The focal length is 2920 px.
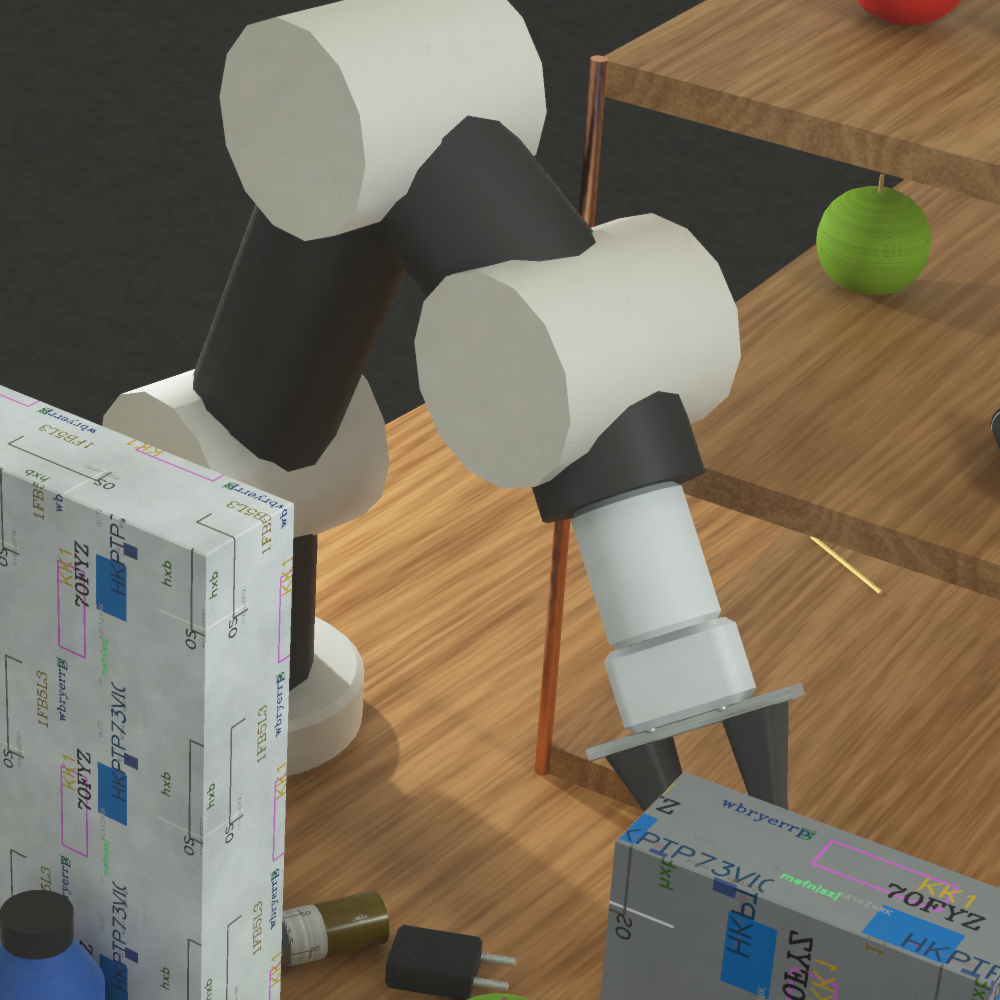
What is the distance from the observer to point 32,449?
116.7 cm

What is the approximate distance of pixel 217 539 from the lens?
1113 mm

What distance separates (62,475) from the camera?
1.150m

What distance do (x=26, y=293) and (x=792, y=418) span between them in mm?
2655

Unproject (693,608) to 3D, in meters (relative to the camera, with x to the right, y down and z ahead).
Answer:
(0.085, 0.048, 1.281)

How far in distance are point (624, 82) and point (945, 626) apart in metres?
0.452

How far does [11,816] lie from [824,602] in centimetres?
58.7

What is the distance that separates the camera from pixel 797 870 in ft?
3.681

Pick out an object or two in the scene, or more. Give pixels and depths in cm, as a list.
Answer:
- plug (440, 963): 135.5 cm
- battery (333, 928): 136.7 cm

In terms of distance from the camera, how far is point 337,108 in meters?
1.253

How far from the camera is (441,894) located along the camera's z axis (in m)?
1.429

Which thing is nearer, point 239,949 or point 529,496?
point 239,949

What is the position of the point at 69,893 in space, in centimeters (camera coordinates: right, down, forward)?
(-18.1, 16.6, 122.9)

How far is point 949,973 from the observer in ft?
3.526

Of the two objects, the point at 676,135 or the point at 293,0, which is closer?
the point at 676,135

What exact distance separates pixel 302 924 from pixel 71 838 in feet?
0.593

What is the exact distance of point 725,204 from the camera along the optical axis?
4.385 m

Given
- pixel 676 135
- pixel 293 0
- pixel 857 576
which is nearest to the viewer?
pixel 857 576
